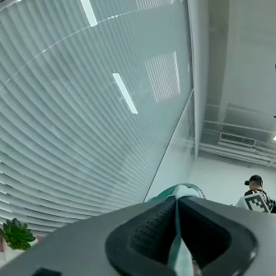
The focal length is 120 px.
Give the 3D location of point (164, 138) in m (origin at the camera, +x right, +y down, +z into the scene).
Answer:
(0.200, 0.001, 0.944)

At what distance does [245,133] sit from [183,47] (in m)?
2.634

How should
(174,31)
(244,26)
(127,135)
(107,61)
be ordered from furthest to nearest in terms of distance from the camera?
(244,26) > (174,31) > (127,135) > (107,61)

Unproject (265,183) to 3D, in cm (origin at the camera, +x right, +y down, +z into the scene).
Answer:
(292.4, 116.7, 187.9)

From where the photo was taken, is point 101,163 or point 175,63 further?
point 175,63

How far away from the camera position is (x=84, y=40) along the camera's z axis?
0.314 metres

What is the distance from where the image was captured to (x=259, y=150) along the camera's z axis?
2030 mm

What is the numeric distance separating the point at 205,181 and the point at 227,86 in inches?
83.74

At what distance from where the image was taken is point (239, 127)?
2.205 metres

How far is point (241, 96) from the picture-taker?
1759 mm

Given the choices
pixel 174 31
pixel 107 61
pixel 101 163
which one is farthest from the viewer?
pixel 174 31

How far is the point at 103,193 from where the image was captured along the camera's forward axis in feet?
1.778

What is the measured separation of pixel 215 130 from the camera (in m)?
2.700

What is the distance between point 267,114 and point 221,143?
1.233 meters

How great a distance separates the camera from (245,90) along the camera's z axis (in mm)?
1625

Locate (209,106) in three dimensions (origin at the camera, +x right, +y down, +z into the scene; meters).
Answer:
(1.531, -0.693, 2.350)

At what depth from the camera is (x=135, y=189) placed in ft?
2.470

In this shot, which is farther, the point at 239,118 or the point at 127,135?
the point at 239,118

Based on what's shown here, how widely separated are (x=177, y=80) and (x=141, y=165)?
71.9cm

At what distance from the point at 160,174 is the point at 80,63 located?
36.47 inches

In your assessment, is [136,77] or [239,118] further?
[239,118]

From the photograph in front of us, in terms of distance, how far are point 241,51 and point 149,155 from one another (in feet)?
6.942

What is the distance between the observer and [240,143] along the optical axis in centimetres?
221.6
